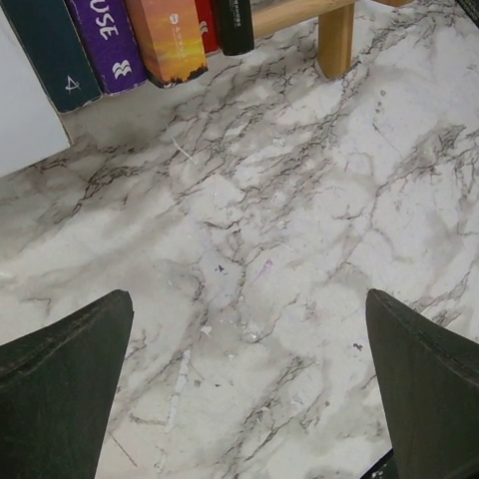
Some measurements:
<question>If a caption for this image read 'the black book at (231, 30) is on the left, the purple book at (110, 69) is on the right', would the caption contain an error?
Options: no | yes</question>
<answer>yes</answer>
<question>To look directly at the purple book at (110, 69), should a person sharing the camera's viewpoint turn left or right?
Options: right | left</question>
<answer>left</answer>
